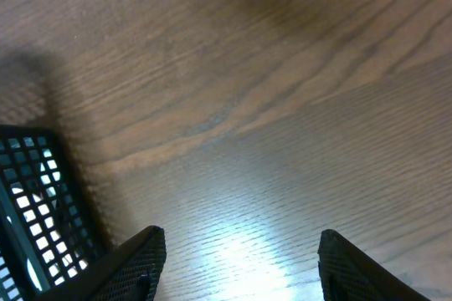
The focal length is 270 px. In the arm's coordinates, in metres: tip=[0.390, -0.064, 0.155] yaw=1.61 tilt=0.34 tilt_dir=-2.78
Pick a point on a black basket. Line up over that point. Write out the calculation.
Black basket: pixel (35, 211)
Going straight down, the gripper lands at: (260, 167)
Gap right in the image ≈ -0.180 m
Gap up in the image ≈ -0.030 m
Image right, in the arm's axes = (cos(yaw), sin(yaw)) = (cos(1.61), sin(1.61)) = (-0.039, 0.999)
Image up, in the arm's axes = (-sin(yaw), cos(yaw)) = (-0.999, -0.039)
Move = gap right * image right + gap up * image up = -0.180 * (-0.039, 0.999) + (-0.030) * (-0.999, -0.039) = (0.037, -0.179) m
Target = tip + move = (0.390, -0.064) + (0.037, -0.179) = (0.427, -0.243) m
Distance to move = sqrt(0.037^2 + (-0.179)^2) = 0.183 m
Lined up before moving (within 0.02 m)? 0.183 >= 0.02, so no
